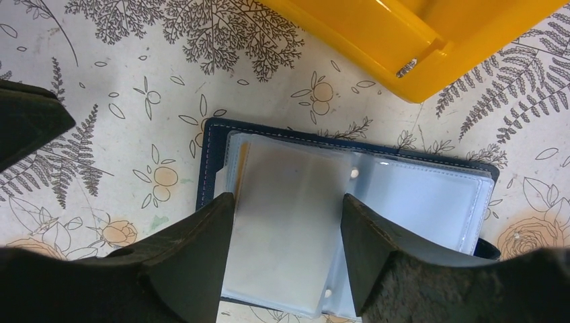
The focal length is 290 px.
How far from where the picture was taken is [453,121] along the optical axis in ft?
0.505

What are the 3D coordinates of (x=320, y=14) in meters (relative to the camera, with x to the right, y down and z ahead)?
(0.012, -0.056, 0.107)

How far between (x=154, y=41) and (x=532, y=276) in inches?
6.34

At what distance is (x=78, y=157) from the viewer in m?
0.153

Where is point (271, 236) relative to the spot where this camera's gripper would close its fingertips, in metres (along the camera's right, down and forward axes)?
(-0.007, 0.019, 0.001)

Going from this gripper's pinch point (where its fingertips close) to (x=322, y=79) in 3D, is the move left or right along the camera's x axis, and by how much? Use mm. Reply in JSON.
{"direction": "right", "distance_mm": 19}

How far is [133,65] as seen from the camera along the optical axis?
0.144 meters

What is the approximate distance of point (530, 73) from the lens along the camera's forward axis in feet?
0.489

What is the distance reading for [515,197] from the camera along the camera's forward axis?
0.164 m

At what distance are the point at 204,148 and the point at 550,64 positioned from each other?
185mm

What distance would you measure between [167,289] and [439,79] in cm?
11.3

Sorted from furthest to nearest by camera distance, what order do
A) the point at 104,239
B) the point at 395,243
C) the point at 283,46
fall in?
the point at 104,239, the point at 283,46, the point at 395,243

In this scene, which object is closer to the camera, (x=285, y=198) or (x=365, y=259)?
(x=365, y=259)

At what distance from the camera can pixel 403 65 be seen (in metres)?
0.113

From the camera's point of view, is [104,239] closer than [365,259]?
No

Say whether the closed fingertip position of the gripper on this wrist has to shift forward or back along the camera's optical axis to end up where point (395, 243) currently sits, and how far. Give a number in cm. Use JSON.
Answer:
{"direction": "back", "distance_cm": 6.9}

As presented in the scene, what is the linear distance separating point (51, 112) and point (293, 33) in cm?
10.7

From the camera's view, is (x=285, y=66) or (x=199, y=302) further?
(x=285, y=66)

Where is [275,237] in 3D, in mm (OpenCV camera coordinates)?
(-6, 38, 151)

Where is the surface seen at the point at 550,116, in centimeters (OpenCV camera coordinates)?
(14.1, -2.6, 15.4)

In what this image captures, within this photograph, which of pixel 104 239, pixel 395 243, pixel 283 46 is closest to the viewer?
pixel 395 243

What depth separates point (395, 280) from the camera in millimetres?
71

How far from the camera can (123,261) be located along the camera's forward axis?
0.201 ft

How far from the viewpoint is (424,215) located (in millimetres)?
150

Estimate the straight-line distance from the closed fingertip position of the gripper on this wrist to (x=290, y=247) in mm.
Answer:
25

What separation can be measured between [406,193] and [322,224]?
4.6 centimetres
